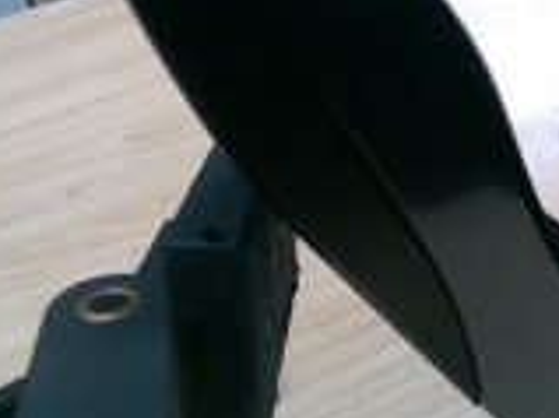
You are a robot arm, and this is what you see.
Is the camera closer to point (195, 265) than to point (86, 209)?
yes
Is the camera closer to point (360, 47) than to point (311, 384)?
yes
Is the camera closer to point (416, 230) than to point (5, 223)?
yes
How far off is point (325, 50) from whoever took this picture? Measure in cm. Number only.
6.6
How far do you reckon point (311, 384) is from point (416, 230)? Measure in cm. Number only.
21.7
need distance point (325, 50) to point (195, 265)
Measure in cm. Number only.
2.4
